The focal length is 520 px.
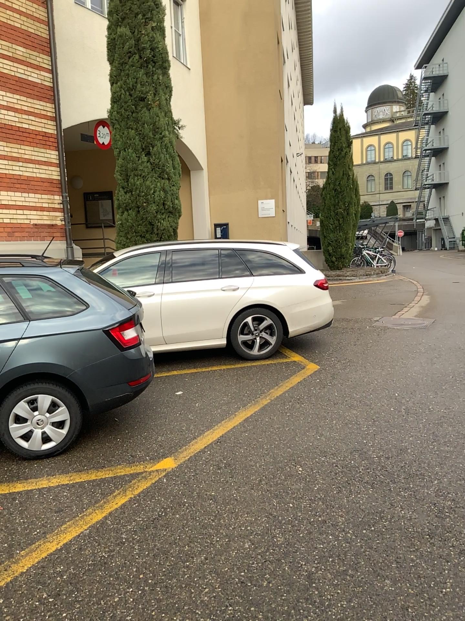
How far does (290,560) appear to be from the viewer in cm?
254

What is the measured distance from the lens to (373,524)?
281 cm

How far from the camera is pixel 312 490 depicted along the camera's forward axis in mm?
3191

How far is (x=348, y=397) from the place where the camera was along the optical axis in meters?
4.73

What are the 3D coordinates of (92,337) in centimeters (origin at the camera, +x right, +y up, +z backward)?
(-104, -25, -384)

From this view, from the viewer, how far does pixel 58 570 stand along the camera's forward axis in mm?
2535

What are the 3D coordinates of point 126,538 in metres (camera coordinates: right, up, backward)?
(-0.57, -1.26, -2.78)

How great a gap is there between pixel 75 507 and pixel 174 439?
1.08 meters

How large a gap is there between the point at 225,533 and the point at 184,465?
88cm

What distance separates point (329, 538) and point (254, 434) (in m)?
1.43

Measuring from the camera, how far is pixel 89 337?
384 cm

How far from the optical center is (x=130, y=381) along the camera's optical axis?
4113 mm

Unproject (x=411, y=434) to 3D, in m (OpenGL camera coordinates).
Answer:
(1.38, -1.00, -3.95)

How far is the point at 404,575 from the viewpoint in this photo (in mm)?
2412

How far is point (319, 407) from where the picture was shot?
4555mm

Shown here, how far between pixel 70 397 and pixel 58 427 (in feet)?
0.76

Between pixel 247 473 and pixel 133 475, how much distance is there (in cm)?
77
